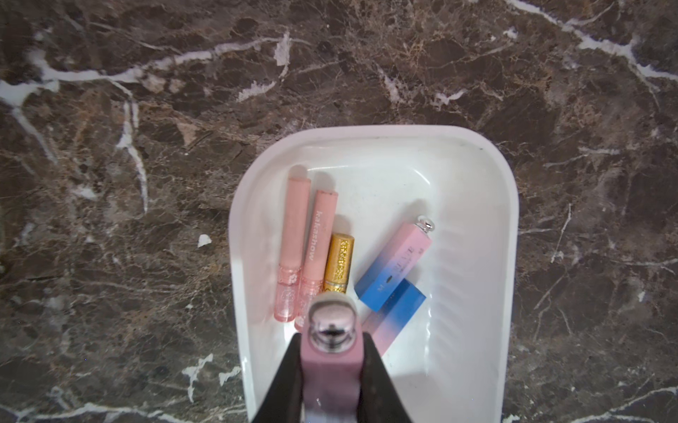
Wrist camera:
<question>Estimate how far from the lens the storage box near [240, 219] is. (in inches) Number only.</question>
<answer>4.6</answer>
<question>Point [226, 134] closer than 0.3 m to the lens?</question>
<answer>Yes.</answer>
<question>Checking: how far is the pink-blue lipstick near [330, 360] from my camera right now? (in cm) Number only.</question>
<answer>7.5</answer>
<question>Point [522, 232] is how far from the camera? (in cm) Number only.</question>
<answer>22.2</answer>
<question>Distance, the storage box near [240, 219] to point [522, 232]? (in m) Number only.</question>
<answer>0.247</answer>
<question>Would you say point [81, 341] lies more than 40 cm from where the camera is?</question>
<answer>No.</answer>
